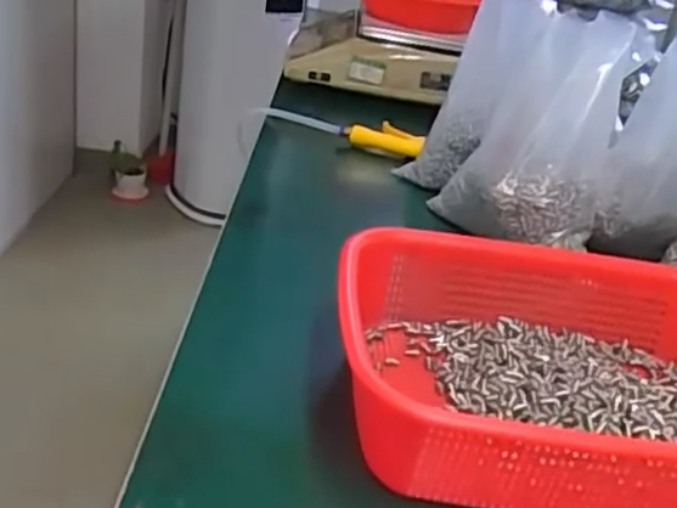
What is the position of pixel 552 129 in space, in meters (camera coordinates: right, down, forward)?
(0.190, -0.111, 0.661)

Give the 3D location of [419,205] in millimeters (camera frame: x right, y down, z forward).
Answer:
(85, -51, 785)

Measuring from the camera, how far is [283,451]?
44.1 cm

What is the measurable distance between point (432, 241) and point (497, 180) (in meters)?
0.149

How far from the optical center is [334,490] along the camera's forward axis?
0.416 meters

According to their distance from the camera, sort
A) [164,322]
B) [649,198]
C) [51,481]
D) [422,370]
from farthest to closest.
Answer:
[164,322] → [51,481] → [649,198] → [422,370]

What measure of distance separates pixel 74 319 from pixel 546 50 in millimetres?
1564

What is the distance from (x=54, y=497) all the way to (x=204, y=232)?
1.099 metres

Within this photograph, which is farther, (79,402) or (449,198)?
(79,402)

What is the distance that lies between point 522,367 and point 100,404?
141.4 centimetres

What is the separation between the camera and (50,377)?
5.691 feet

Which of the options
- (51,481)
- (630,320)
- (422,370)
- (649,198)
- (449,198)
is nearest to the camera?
(422,370)

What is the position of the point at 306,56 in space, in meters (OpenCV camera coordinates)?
(-0.045, -0.285, 1.064)

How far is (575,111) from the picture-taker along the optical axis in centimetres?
64.9

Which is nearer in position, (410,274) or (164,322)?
(410,274)

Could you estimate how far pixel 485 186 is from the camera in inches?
26.46

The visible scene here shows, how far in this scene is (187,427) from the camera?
1.448 feet

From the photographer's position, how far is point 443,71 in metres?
1.050

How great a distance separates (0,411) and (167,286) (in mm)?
579

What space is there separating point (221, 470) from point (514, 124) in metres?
0.431

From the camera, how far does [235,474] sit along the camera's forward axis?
1.357 feet

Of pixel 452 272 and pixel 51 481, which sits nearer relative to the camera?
pixel 452 272

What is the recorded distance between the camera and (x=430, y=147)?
808 mm
